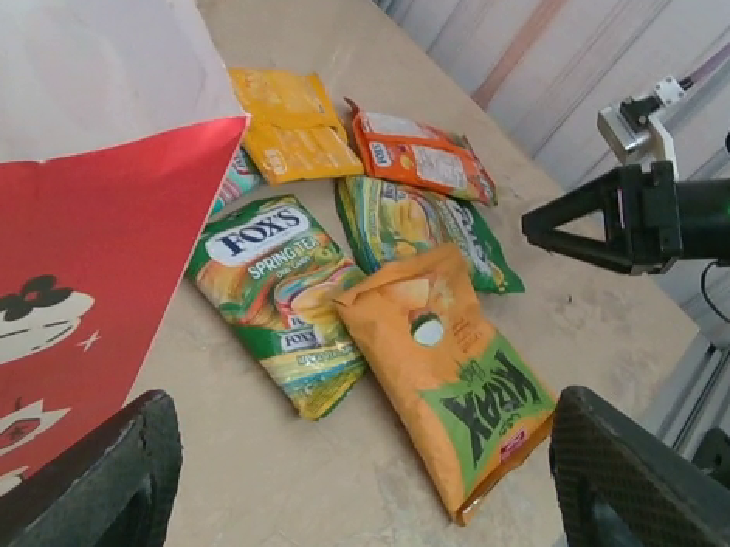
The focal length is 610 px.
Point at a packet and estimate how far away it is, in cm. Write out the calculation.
Position in the image: (267, 267)
Edges: (226, 217), (358, 377)
Apparent size = sqrt((358 - 226)**2 + (377 - 217)**2) = 207 px
Actual size ~ 15.7 cm
Depth = focal length * actual size / apparent size = 610 * 15.7 / 207 = 46.3 cm
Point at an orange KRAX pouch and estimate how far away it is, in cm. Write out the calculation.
Position in the image: (475, 409)
Edges: (393, 262), (508, 470)
Apparent size = sqrt((508 - 393)**2 + (470 - 262)**2) = 238 px
Actual size ~ 17.2 cm
Depth = focal length * actual size / apparent size = 610 * 17.2 / 238 = 44.1 cm
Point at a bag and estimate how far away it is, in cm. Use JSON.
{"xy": [58, 123], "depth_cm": 27.4}
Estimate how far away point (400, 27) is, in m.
0.982
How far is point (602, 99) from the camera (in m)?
0.805
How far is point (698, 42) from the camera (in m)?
0.717
